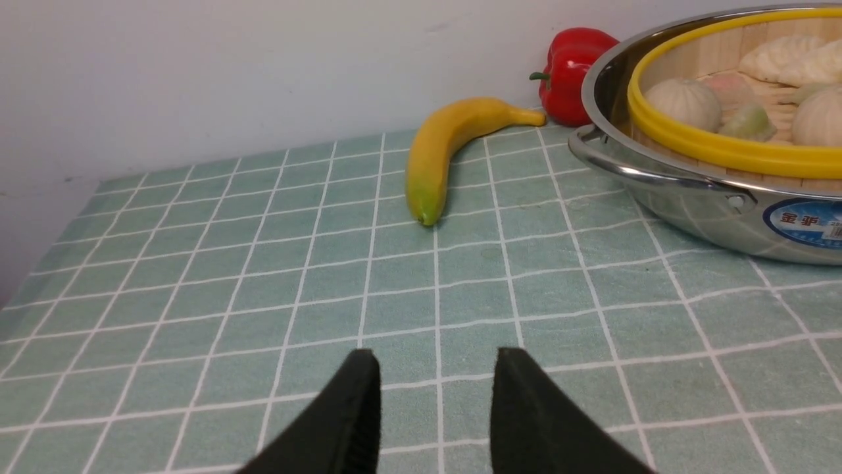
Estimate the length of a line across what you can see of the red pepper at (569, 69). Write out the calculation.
Physical size ≈ 7.7 cm
Endpoints: (553, 118), (585, 27)
Size in pixels = √((585 - 553)² + (118 - 27)²) = 96 px
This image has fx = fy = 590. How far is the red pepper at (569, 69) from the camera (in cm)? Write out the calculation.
Depth = focal length · physical size / size in pixels = 590 · 7.7 / 96 = 47.3 cm
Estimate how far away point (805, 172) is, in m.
0.300
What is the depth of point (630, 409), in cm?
28.5
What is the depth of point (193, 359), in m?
0.355
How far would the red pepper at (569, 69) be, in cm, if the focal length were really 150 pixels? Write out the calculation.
Depth = focal length · physical size / size in pixels = 150 · 7.7 / 96 = 12.0 cm
